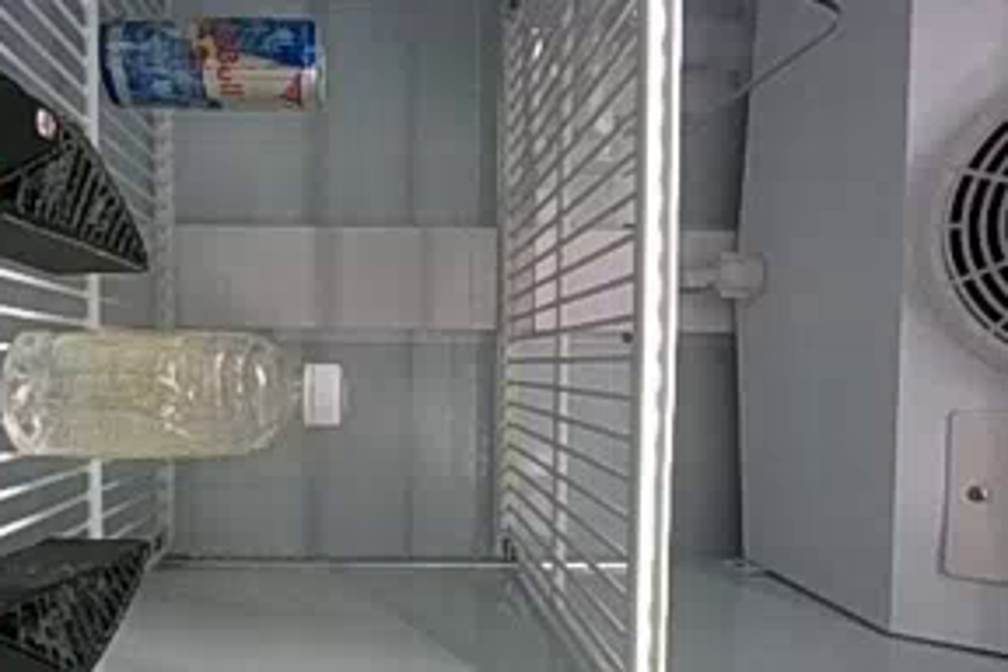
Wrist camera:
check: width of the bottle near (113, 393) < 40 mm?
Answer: no
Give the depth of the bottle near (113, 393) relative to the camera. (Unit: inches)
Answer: It's about 13.3 in away.
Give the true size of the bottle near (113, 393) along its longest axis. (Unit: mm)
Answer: close to 151 mm
